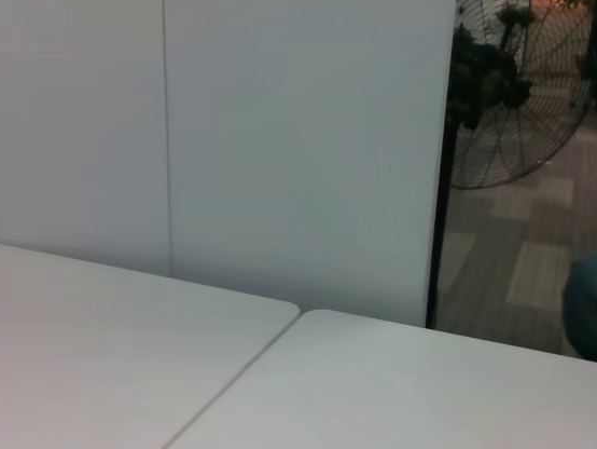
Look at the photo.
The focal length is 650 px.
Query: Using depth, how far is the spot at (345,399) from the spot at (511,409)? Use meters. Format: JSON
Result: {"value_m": 0.160}
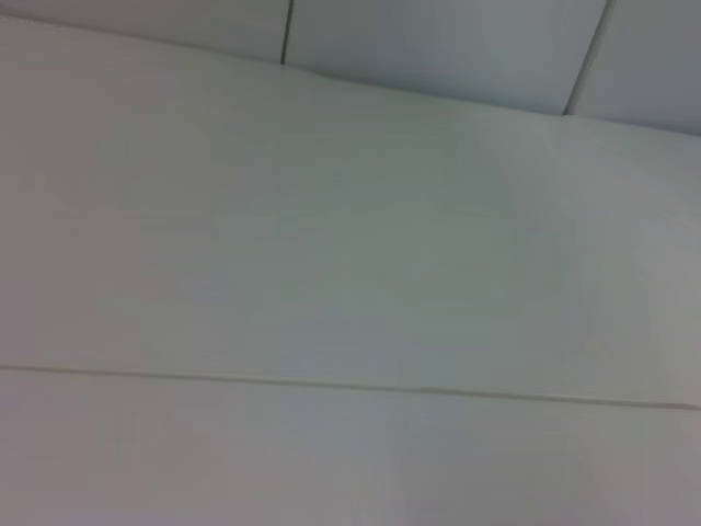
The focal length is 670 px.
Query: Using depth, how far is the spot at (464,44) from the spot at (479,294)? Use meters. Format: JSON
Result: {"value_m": 0.486}
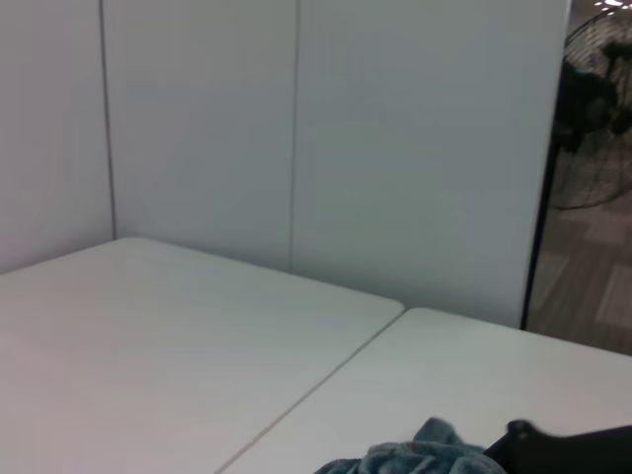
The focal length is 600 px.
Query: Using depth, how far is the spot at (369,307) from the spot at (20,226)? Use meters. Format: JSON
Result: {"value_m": 0.566}
